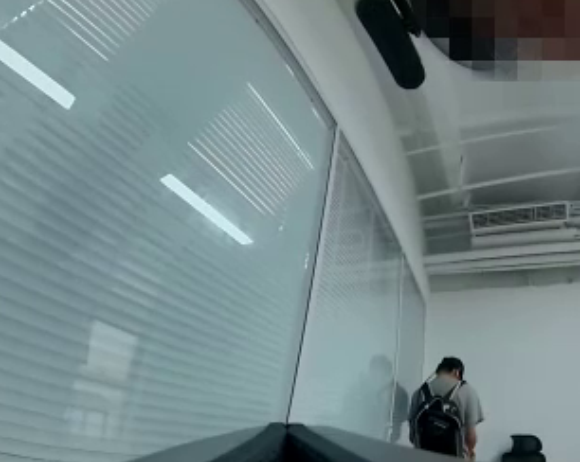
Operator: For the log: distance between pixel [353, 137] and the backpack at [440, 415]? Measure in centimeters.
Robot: 154.7 cm
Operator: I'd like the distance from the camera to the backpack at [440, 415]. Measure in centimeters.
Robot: 128.5 cm
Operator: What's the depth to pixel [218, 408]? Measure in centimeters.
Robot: 48.3 cm
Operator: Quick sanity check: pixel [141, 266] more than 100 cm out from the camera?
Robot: nope
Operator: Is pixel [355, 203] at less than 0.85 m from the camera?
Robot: nope
